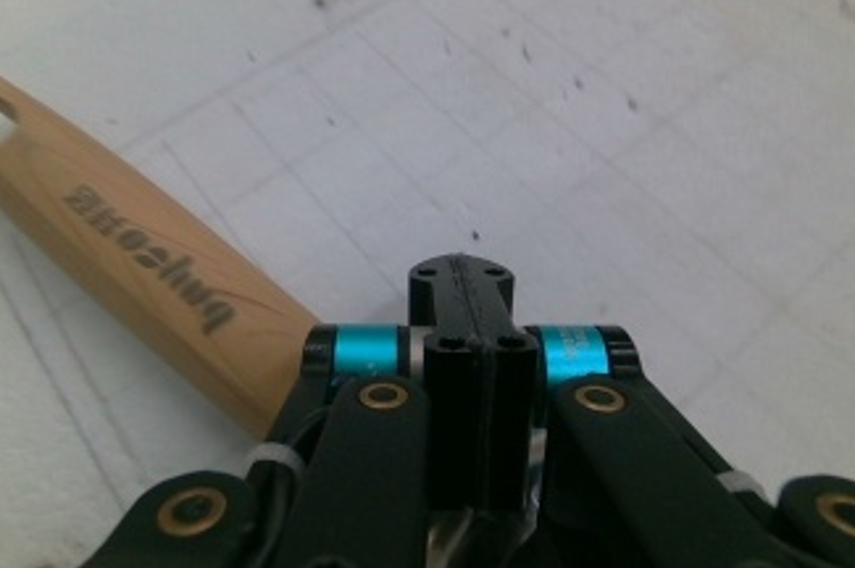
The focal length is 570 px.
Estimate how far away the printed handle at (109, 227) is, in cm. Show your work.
Actual size ≈ 2.4 cm
Endpoints: (70, 275), (148, 182)
Apparent size = √((148 - 70)² + (275 - 182)²) = 121 px
Depth = focal length × actual size / apparent size = 570 × 2.4 / 121 = 11.3 cm
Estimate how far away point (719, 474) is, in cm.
6.2
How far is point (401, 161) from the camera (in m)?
0.139
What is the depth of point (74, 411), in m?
0.114
